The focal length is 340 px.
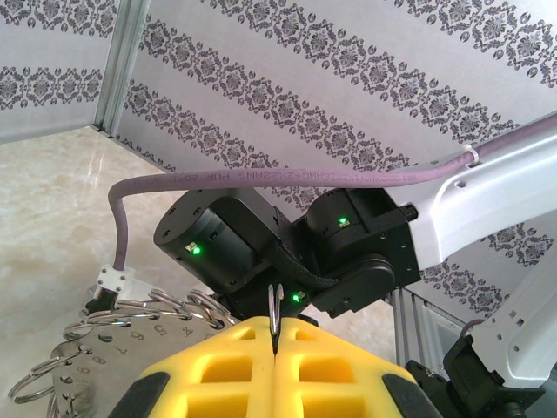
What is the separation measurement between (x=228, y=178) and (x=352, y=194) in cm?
11.8

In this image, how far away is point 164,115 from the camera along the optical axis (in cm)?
74.0

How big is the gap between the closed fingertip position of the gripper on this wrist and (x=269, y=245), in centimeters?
12.8

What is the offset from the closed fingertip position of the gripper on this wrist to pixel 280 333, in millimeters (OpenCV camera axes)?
(1, -5, -12)

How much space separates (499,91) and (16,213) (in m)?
0.74

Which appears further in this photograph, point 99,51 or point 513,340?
point 99,51

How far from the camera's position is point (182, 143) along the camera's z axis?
753 mm

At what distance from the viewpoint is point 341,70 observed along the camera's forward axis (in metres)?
0.61

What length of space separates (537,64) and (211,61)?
0.56 m

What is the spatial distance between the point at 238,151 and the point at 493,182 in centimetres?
55.9

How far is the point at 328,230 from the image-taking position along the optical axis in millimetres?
239

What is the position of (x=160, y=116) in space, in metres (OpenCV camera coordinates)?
(-0.244, -0.208, 0.743)

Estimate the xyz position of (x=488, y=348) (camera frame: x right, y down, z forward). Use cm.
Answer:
(23.7, 15.0, 37.2)

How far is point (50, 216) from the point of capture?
0.46 m

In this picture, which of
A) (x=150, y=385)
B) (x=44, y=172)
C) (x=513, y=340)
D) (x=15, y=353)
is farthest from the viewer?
(x=44, y=172)

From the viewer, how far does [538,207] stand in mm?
224

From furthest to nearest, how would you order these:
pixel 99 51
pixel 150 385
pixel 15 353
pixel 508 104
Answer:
1. pixel 99 51
2. pixel 508 104
3. pixel 15 353
4. pixel 150 385

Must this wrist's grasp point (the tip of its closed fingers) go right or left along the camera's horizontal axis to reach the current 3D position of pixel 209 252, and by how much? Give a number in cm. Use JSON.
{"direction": "left", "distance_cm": 4.0}

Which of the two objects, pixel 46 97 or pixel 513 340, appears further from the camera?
pixel 46 97

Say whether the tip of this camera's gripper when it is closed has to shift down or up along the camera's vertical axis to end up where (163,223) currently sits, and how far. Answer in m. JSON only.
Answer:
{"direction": "up", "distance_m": 0.026}

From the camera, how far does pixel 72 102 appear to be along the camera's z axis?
673 millimetres

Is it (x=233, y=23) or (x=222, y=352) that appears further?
(x=233, y=23)

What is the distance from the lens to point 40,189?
0.49 m

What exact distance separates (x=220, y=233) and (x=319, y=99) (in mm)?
496

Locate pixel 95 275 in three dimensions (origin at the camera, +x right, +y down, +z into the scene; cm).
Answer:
(-21.4, 7.7, 41.1)

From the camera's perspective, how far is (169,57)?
2.265 ft

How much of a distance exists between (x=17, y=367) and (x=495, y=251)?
74.3 cm
